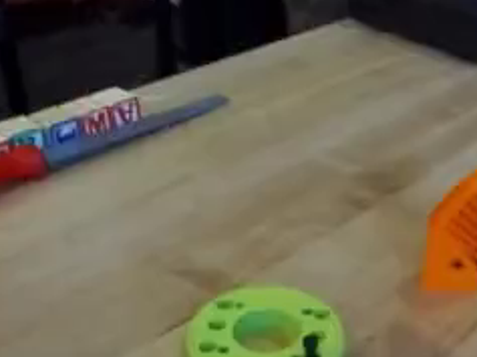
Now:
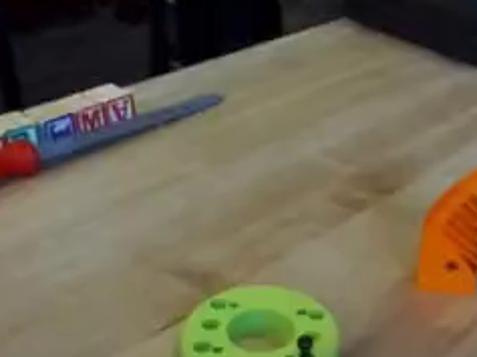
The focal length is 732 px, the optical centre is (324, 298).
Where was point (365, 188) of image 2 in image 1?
[369, 187]
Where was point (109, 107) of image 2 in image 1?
[115, 110]
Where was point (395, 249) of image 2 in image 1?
[400, 248]
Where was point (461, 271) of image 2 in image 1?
[467, 269]
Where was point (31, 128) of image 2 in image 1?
[37, 132]
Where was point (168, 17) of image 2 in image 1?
[173, 19]
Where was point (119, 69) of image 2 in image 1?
[125, 72]
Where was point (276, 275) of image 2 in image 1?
[281, 275]
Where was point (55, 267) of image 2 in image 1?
[61, 270]
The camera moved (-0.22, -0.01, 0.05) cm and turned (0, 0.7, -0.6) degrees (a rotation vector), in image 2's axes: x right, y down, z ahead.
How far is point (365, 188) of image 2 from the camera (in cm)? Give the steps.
In image 1: (369, 187)
Lens distortion: small
Without the rotation = (369, 187) rotated by (0, -0.7, 0.6) degrees = (361, 188)
Shift in x = 361 - 365 = -4 px, too small to triangulate
Depth by eye ≈ 58.9 cm
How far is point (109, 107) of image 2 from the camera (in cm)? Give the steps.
In image 1: (115, 110)
Lens distortion: small
Without the rotation = (115, 110) rotated by (0, -0.7, 0.6) degrees = (107, 107)
Shift in x = 107 - 109 = -2 px, too small to triangulate
Depth by eye ≈ 63.2 cm
